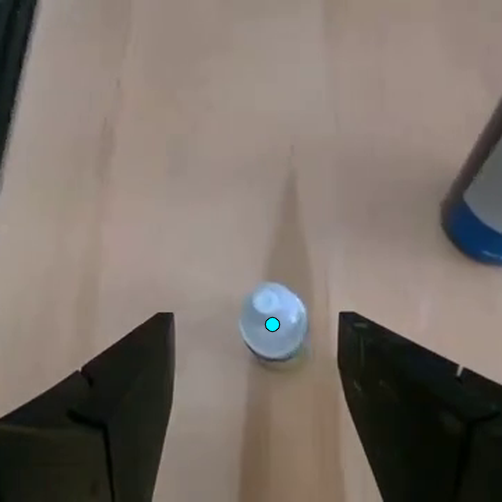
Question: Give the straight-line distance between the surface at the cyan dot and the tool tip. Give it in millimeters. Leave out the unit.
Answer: 3

